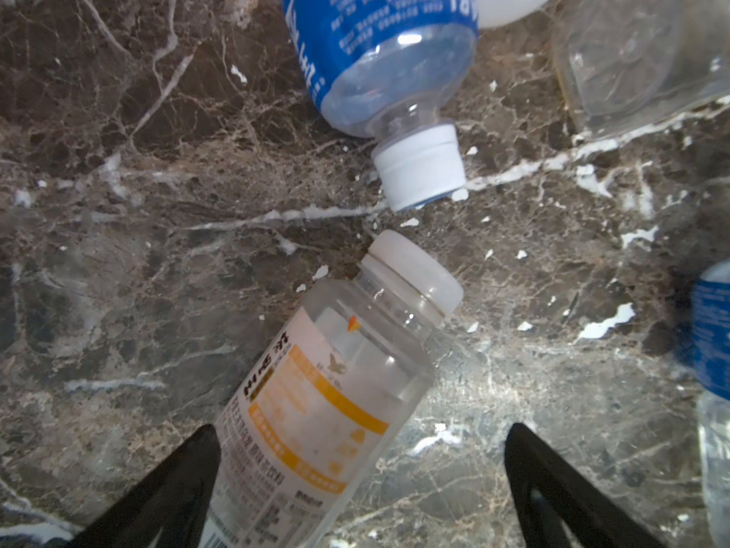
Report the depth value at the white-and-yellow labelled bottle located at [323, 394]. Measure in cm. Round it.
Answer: 10
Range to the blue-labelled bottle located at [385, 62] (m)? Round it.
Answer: 0.09
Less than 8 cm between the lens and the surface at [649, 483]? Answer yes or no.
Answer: No.
